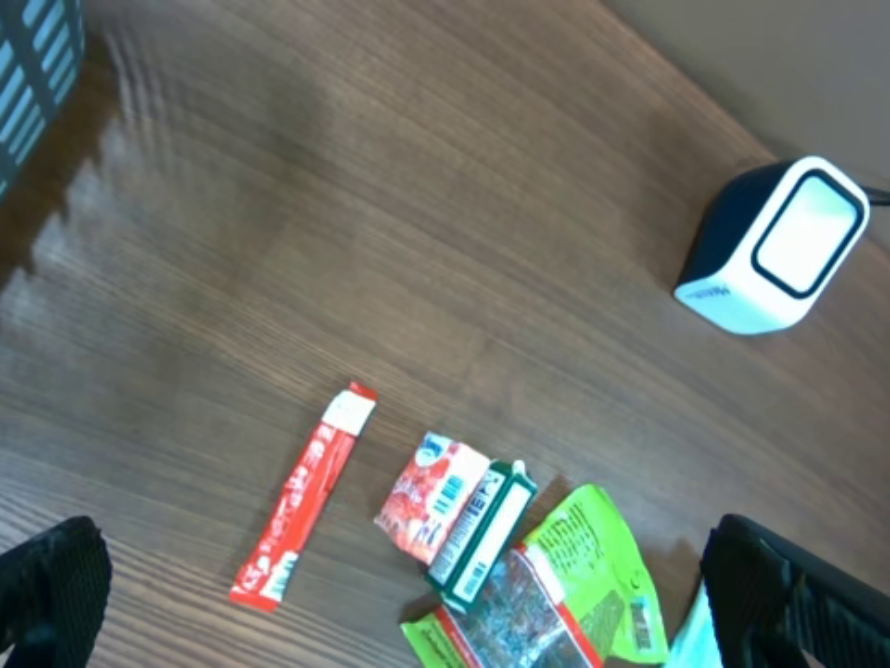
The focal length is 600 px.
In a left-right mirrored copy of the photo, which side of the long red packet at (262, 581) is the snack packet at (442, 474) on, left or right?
Left.
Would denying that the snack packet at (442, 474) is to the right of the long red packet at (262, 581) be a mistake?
Yes.
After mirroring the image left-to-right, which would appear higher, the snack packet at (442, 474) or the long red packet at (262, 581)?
The snack packet.
